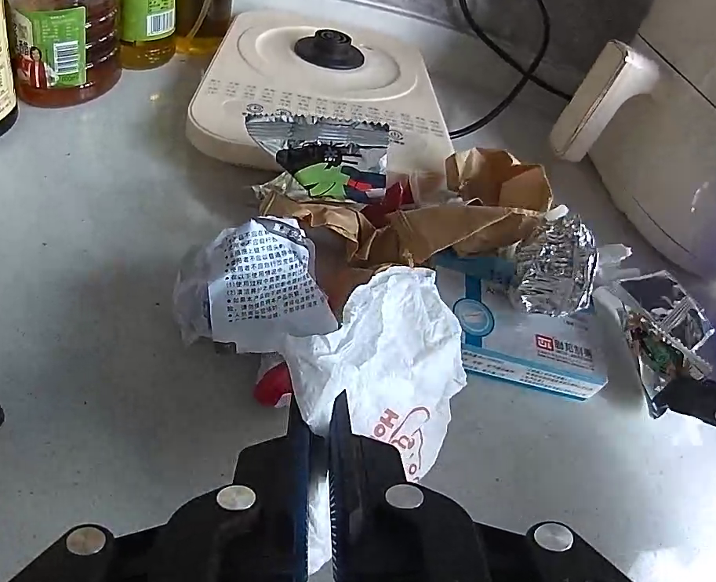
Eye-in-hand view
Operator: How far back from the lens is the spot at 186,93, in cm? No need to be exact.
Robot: 32 centimetres
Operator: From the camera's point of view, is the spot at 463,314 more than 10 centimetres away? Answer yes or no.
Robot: Yes
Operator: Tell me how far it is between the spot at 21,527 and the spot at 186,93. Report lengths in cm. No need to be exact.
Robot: 30 centimetres
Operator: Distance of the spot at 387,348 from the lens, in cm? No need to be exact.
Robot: 14 centimetres
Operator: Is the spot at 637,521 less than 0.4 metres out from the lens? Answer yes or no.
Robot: Yes
